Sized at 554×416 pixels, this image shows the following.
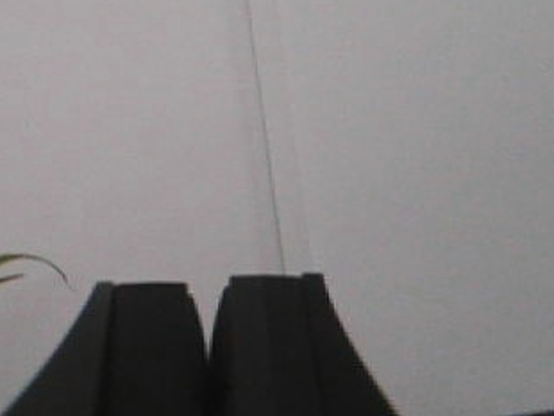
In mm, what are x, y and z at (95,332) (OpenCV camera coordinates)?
(-21, 15, 104)

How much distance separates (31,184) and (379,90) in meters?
0.341

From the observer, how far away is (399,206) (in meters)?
0.866

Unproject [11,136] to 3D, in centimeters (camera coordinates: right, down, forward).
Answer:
(-24.7, -6.6, 80.3)

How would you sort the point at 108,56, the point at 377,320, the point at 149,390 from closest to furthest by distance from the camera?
the point at 149,390 < the point at 108,56 < the point at 377,320

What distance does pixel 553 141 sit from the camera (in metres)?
0.871

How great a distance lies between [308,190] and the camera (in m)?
0.851

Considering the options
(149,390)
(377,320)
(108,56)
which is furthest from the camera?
(377,320)

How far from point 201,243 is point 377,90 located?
223 millimetres

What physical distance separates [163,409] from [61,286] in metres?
0.772

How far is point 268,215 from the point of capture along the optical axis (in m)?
0.851

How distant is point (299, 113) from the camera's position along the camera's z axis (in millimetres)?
833

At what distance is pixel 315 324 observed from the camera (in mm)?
107

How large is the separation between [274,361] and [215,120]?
2.406 feet

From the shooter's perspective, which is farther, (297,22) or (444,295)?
(444,295)

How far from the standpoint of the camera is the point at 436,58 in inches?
33.03

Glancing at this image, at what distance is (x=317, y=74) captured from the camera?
0.828m

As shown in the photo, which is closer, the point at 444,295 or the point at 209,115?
the point at 209,115

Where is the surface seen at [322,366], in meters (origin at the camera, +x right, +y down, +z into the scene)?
(0.005, 0.017, 0.099)

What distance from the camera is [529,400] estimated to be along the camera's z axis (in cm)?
93.0

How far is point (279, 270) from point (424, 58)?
24.4cm

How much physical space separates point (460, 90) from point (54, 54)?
383mm

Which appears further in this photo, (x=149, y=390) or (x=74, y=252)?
(x=74, y=252)
